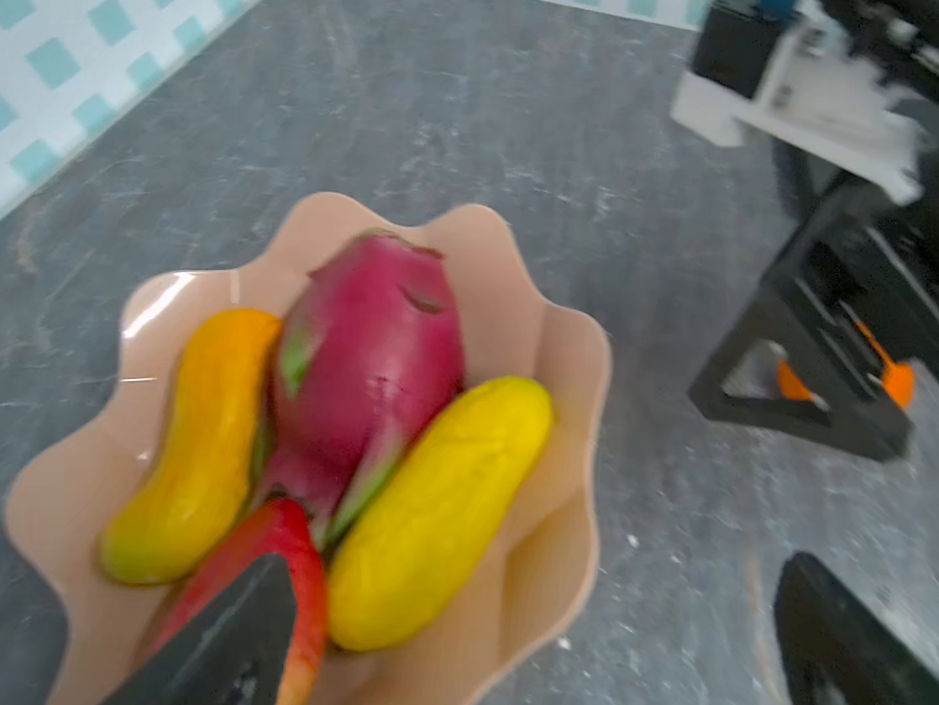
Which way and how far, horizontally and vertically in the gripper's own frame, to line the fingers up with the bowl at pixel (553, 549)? 1.2cm to the right and 10.9cm down
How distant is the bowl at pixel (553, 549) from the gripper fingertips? 14.5cm
